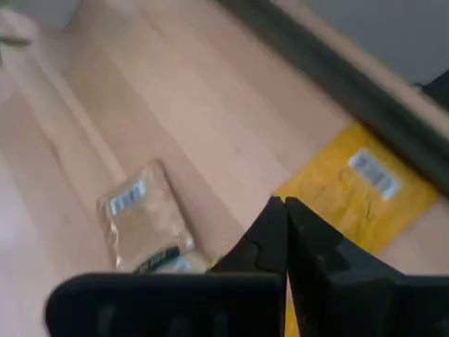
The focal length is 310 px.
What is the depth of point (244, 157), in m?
0.206
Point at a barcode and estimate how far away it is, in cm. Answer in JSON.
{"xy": [369, 168], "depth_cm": 17.2}
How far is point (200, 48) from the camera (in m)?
0.236
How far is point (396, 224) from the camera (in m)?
0.163
